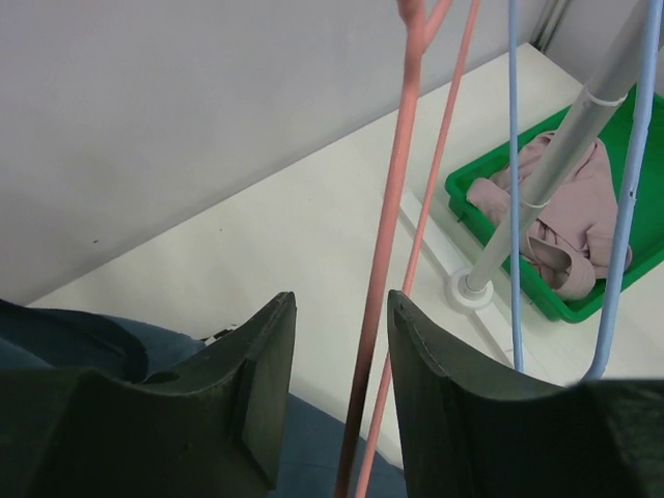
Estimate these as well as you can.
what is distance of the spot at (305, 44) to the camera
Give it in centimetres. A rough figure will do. 50
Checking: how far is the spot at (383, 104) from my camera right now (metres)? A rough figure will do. 0.68
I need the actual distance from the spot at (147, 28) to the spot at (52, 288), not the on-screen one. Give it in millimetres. 409
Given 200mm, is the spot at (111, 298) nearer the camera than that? no
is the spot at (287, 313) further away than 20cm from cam no
